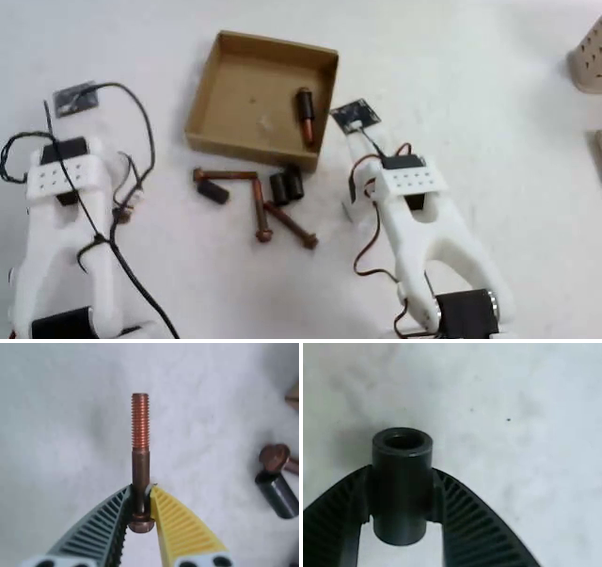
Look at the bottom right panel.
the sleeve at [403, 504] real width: 20 mm
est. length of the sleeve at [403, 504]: 40 mm
